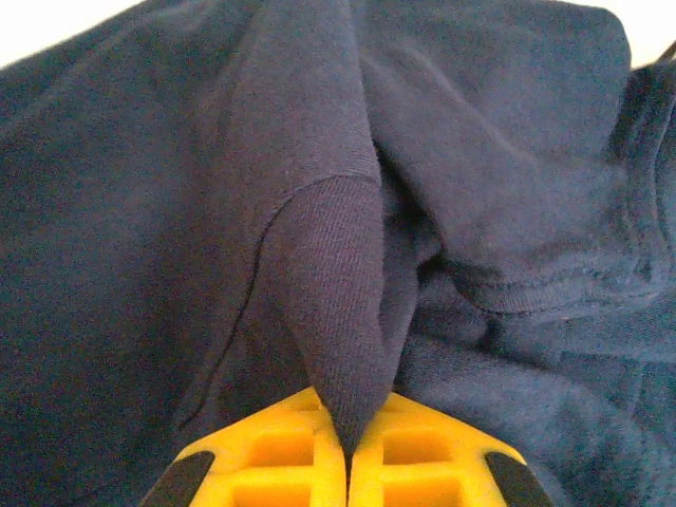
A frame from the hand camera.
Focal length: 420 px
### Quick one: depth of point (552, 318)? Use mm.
about 113 mm

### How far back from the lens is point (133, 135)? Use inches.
about 5.7 in

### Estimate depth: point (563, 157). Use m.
about 0.131 m

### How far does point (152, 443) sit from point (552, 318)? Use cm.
about 12.0 cm

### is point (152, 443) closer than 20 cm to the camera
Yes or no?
yes

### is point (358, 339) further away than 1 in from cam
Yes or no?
yes

